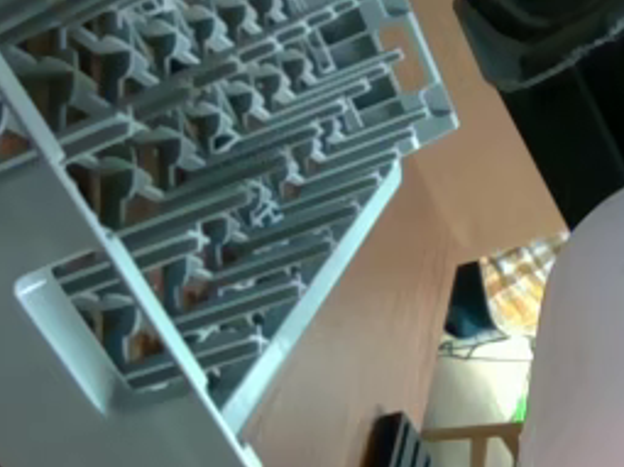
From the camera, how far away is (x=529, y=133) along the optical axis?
0.183 meters

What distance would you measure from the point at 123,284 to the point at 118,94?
203 millimetres

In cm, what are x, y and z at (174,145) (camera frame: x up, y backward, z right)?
(5.1, -50.7, -7.6)

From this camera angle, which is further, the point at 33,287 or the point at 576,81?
the point at 33,287

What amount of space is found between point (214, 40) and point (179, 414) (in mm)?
324

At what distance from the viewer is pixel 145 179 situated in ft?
1.528

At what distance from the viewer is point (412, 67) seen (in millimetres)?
785

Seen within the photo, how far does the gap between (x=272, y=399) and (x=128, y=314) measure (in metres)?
0.233

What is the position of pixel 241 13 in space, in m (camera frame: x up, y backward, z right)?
(0.156, -0.607, -0.045)

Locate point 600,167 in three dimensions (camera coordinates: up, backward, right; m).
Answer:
(0.016, -0.179, 0.067)

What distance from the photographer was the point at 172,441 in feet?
1.071

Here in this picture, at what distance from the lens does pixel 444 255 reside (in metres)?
0.908

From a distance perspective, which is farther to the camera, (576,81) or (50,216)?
(50,216)

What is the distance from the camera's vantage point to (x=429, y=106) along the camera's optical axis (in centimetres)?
69.6

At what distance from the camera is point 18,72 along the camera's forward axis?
0.431m

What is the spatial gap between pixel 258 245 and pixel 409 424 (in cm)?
22.8

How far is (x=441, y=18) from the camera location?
0.816 meters

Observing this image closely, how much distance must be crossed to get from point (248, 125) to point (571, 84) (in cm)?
40.7

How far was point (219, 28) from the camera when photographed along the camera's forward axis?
0.579m

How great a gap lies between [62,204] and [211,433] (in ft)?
0.330
